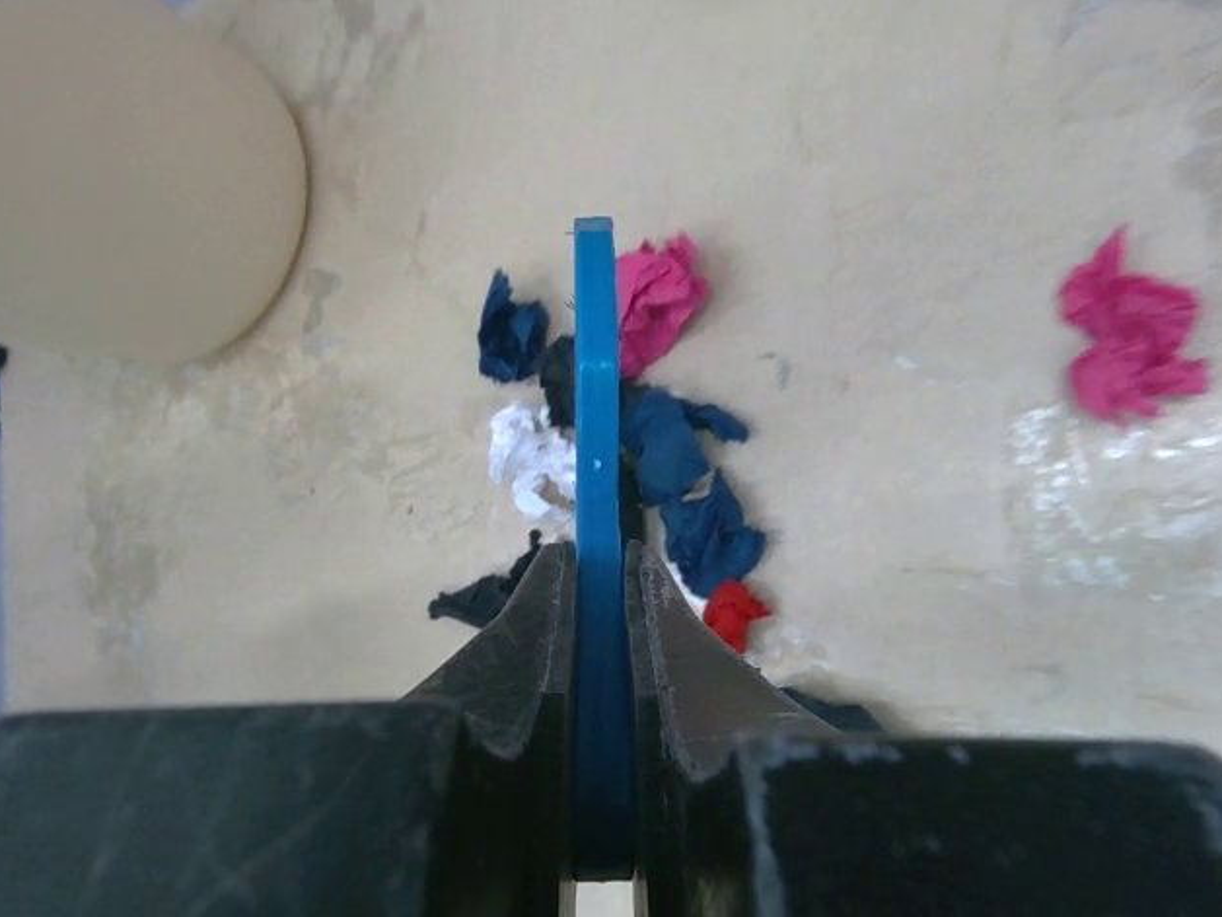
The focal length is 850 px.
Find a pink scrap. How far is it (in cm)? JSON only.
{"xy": [1125, 308], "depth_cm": 31.1}
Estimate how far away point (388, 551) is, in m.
0.483
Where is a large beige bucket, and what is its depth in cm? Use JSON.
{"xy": [41, 185], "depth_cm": 37.8}
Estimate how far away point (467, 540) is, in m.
0.459
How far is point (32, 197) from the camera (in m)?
0.376
